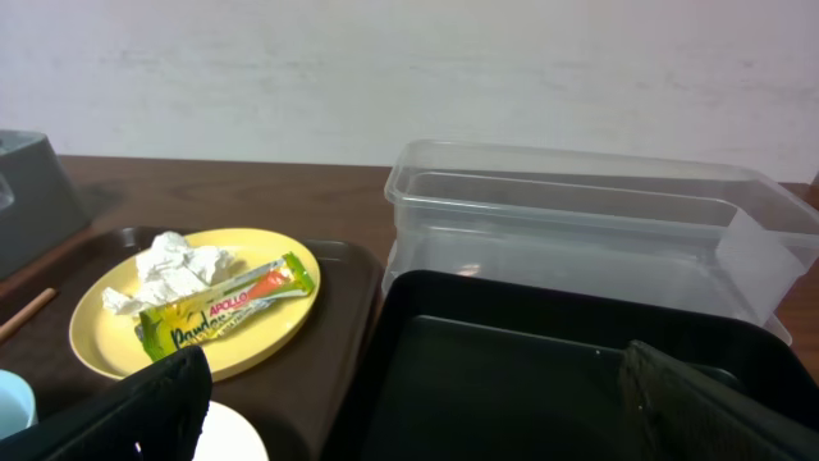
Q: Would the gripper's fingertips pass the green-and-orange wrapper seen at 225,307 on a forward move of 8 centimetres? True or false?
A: False.
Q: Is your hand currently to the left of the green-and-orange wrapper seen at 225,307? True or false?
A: False.
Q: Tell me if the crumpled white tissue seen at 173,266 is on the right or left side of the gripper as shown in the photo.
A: Left.
